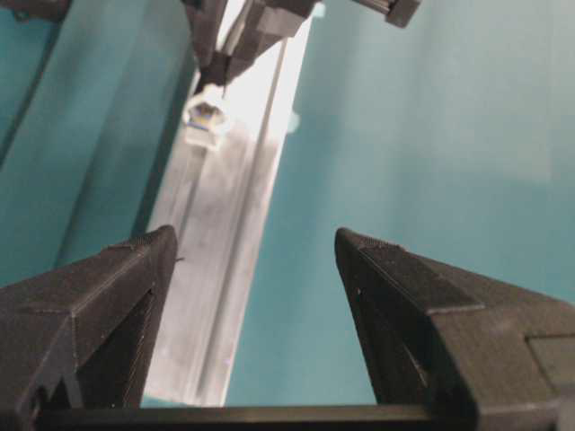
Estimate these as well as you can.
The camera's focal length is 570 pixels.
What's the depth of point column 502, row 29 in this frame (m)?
0.435 metres.
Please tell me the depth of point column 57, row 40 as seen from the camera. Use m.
0.348 metres.
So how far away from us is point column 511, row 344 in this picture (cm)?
7.7 centimetres.
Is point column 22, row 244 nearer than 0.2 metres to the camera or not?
No.
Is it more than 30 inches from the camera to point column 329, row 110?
No.
